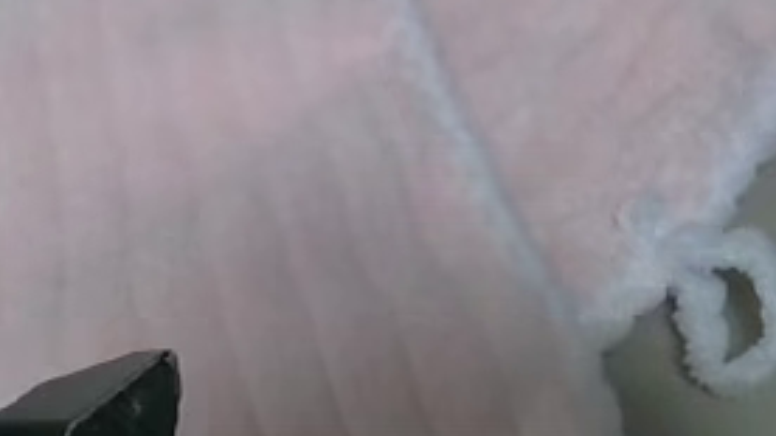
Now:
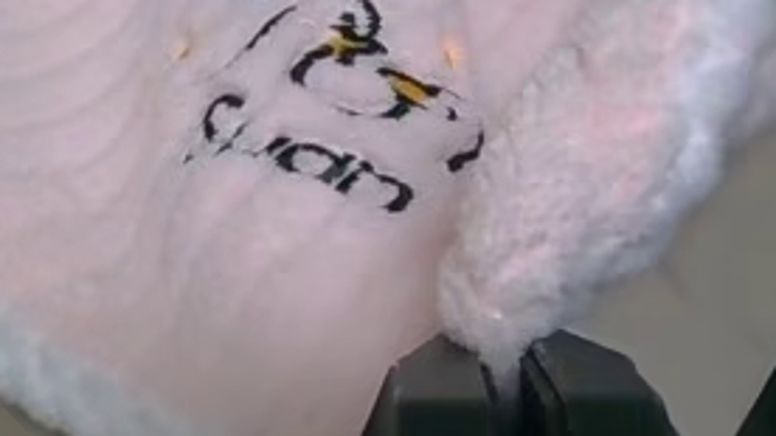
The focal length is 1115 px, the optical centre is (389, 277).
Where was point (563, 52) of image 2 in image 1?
moved
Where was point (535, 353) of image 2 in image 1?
on the gripper
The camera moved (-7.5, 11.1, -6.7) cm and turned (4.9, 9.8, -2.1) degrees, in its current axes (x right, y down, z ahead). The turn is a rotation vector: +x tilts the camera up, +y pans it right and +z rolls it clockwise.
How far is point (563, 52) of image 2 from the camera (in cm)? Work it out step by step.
Same point in image 1: it moved, so can't triangulate
Depth ≈ 10.7 cm
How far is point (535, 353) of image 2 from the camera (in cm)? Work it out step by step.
Same point in image 1: it moves with the camera, so can't triangulate
Depth ≈ 8.4 cm
